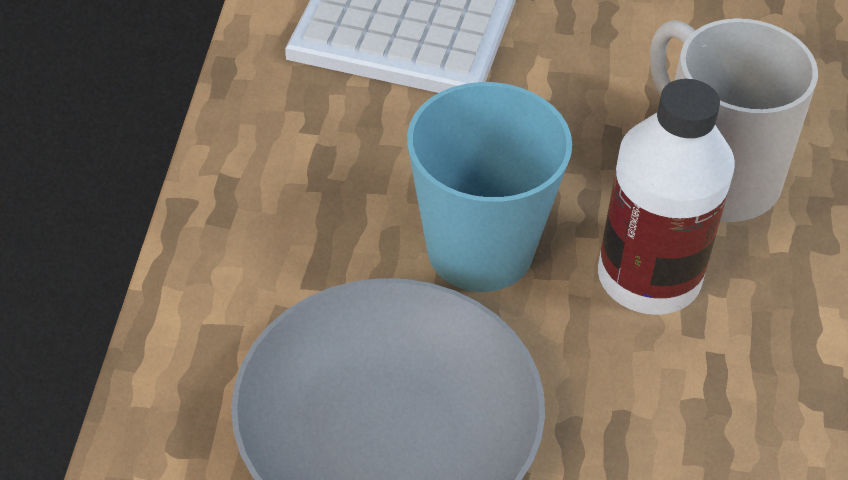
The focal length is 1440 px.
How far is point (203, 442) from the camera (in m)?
0.754
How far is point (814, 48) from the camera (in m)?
0.961
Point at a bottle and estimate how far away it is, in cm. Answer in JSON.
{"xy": [666, 202], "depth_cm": 74.2}
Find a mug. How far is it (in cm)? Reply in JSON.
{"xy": [749, 81], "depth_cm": 87.0}
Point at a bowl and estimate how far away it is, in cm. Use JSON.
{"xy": [388, 389], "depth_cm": 77.3}
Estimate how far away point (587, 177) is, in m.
0.881
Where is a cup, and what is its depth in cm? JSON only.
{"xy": [486, 161], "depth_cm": 83.2}
